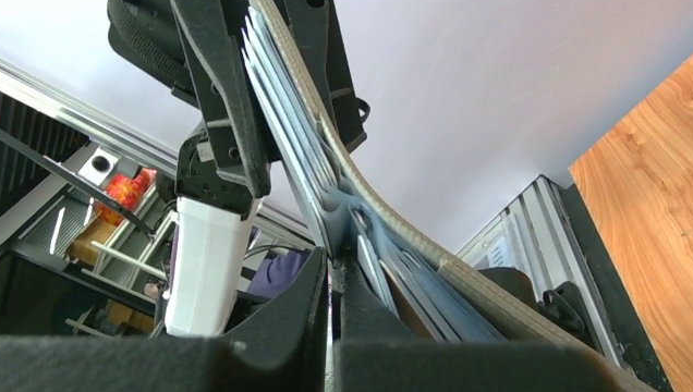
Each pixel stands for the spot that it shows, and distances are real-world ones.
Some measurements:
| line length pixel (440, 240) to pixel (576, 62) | 0.341 metres |
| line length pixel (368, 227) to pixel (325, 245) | 0.018 metres |
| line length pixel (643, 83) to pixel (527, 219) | 0.229 metres |
